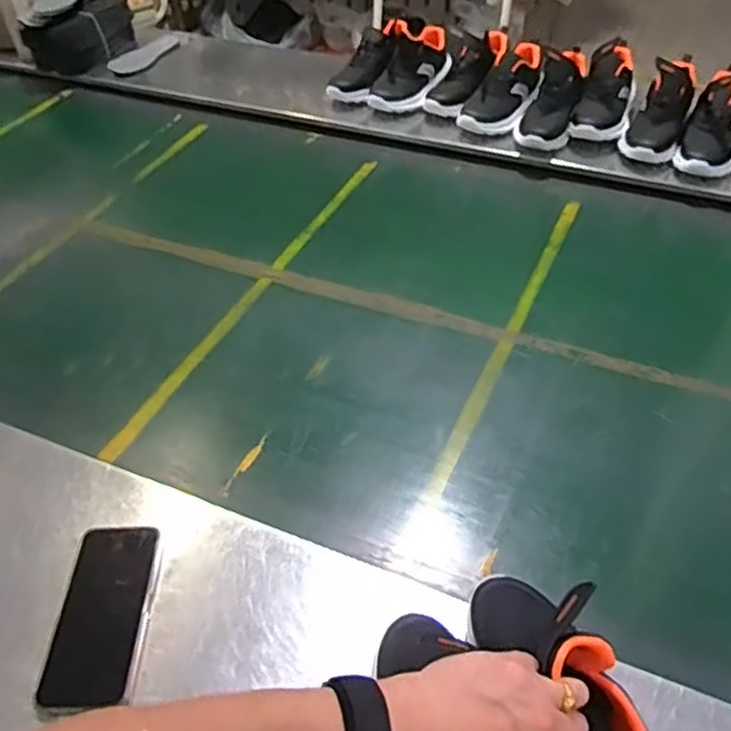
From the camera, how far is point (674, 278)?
43.63 inches

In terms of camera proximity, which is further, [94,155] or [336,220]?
[94,155]

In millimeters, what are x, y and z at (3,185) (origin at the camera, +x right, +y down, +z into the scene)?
(-599, -298, 1140)

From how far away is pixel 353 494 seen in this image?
710 mm

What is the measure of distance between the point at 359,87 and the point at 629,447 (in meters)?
0.798

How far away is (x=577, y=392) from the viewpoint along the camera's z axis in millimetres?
790

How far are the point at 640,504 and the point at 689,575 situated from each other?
0.263 feet

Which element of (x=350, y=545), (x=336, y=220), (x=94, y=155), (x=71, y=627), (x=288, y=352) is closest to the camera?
(x=71, y=627)

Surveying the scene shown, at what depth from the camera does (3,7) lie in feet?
4.443

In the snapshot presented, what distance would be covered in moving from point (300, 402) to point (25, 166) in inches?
29.16

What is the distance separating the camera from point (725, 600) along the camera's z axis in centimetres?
61.5

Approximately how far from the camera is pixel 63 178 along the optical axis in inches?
44.36

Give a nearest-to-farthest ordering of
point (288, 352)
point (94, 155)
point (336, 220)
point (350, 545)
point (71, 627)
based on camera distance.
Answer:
point (71, 627) < point (350, 545) < point (288, 352) < point (336, 220) < point (94, 155)

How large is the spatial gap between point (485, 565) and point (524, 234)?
645mm

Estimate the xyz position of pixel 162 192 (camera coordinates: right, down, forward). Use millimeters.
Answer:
(-329, -282, 1115)

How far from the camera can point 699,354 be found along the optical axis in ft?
3.546

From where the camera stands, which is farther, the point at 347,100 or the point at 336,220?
the point at 347,100

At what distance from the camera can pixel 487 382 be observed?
31.80 inches

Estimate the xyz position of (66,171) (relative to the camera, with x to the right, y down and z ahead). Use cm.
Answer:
(-49.8, -32.2, 114.7)

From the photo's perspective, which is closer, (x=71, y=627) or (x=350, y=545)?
(x=71, y=627)

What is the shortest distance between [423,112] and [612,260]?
0.414m

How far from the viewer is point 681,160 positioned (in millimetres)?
1033

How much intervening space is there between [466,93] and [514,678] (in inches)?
38.35
